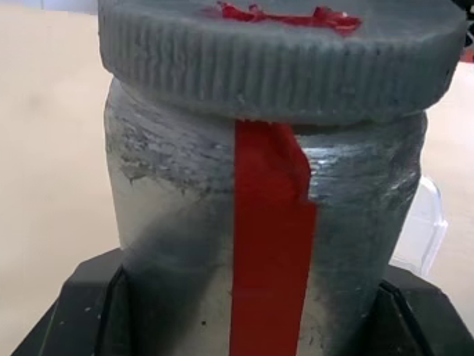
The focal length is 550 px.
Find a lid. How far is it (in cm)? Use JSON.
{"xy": [167, 45], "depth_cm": 5.9}
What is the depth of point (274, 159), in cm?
6.2
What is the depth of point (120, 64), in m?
0.065
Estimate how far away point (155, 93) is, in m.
0.062
